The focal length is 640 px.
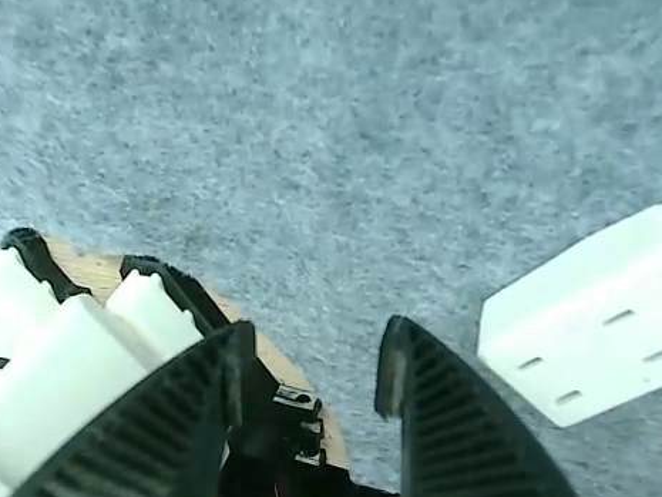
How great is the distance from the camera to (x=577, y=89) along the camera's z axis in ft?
0.41

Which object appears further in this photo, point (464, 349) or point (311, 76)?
point (464, 349)

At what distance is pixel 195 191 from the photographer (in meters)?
0.17

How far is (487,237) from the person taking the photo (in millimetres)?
153

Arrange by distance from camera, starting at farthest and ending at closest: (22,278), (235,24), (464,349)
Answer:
(22,278), (464,349), (235,24)

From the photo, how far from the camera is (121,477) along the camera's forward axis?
87 mm

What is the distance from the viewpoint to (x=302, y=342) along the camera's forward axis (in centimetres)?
19.4

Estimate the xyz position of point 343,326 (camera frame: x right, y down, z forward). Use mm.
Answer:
(4, 22, 184)

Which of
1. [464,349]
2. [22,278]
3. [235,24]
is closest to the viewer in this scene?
[235,24]

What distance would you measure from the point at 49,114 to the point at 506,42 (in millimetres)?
117

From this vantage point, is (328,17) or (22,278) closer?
(328,17)

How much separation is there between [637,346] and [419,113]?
0.213ft

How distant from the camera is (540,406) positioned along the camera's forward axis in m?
0.15

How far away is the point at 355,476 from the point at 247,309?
3.13 inches

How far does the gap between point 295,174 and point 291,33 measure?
0.04 metres

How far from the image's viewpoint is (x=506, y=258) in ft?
0.51

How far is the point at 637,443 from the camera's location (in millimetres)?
180

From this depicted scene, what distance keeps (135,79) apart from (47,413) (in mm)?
86

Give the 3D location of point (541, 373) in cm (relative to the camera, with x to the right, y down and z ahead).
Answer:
(4.6, 2.8, 14.6)

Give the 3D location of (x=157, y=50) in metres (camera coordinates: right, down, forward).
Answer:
(-0.040, -0.046, 0.147)

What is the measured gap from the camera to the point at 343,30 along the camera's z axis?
0.431 feet

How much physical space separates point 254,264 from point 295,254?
14 mm

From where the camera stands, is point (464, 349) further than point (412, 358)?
Yes
